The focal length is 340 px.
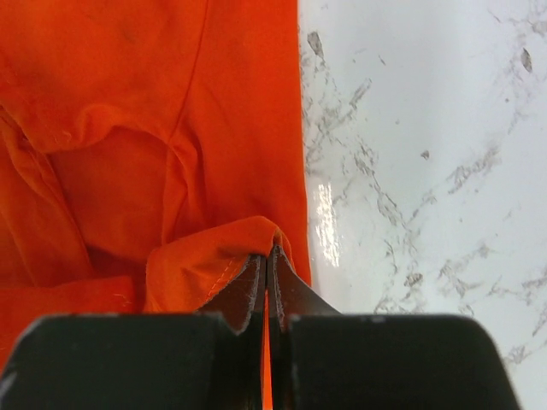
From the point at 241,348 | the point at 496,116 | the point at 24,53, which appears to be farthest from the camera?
the point at 496,116

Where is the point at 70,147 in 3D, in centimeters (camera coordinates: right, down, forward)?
(-11.3, -3.3, 18.6)

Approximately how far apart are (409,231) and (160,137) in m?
0.165

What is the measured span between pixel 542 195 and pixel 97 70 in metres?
0.284

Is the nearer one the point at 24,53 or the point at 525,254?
the point at 24,53

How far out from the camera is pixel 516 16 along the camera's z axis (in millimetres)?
196

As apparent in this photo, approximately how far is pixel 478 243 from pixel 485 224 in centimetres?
1.3

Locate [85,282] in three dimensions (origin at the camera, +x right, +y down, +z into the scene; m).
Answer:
(-0.109, 0.045, 0.194)

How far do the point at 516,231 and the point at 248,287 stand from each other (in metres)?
0.209

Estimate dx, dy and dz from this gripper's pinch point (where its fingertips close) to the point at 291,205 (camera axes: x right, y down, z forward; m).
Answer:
(0.014, -0.021, 0.051)

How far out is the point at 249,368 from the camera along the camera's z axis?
0.054 m

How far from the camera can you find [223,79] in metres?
0.191

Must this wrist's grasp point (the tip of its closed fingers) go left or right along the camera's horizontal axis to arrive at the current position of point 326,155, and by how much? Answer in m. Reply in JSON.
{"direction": "right", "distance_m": 0.035}

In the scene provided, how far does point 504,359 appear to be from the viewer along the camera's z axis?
234 mm

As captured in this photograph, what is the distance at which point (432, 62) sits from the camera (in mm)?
199

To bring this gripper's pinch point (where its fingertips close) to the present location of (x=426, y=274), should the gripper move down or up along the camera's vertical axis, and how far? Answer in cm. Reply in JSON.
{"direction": "down", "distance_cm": 2.5}

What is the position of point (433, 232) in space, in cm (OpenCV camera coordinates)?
(10.6, 1.8, 21.7)

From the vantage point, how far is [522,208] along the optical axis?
0.216 metres

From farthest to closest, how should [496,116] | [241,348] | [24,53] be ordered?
[496,116]
[24,53]
[241,348]

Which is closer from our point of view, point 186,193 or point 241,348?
point 241,348

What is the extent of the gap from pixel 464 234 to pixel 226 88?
0.177 metres

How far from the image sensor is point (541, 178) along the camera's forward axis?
213 mm

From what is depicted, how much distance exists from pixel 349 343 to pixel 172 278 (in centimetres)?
15.4

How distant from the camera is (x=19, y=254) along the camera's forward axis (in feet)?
0.648

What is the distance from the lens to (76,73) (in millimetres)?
185

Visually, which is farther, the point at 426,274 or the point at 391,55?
the point at 426,274

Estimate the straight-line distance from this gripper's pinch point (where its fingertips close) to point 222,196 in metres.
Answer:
0.063
